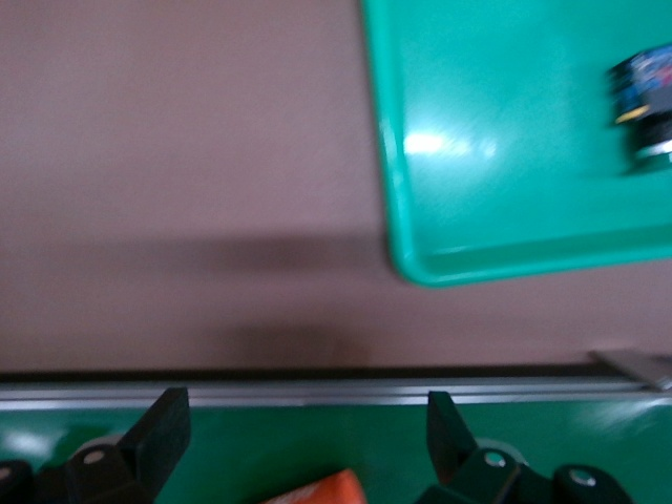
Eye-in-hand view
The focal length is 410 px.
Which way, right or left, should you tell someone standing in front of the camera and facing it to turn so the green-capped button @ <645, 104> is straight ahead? Left.
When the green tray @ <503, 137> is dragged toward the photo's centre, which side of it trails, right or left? Right.
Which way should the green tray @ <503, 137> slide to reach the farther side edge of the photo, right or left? Left.
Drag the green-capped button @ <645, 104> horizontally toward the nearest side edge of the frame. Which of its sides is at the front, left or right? Right.
